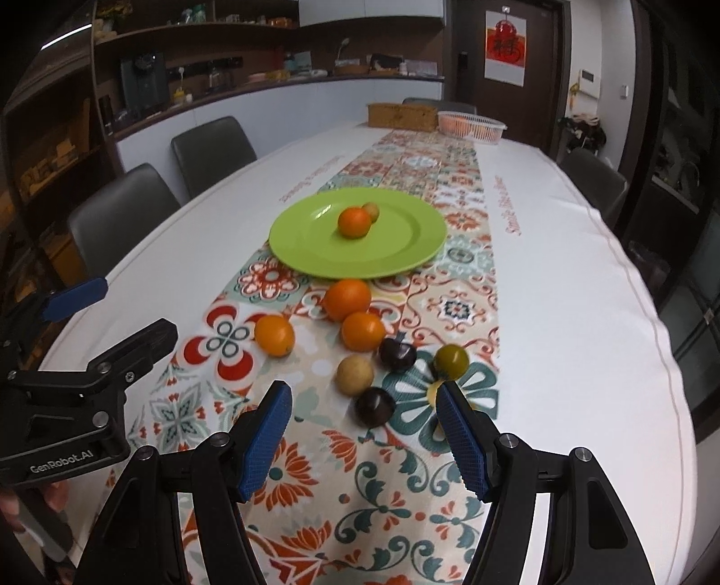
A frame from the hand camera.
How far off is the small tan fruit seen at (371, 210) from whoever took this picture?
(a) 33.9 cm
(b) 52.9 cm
a
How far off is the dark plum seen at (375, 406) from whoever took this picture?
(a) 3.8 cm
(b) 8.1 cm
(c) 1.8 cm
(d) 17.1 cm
d
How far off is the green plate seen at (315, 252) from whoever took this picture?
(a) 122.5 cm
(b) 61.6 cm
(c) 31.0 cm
c
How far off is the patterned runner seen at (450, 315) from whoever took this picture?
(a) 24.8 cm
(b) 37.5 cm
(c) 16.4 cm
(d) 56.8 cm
a
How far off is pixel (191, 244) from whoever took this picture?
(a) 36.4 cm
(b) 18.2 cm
a
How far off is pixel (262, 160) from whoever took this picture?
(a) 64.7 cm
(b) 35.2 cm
a
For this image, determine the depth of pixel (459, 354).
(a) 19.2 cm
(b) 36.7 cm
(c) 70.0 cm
a
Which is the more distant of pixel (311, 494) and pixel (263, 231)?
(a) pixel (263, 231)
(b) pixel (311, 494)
a
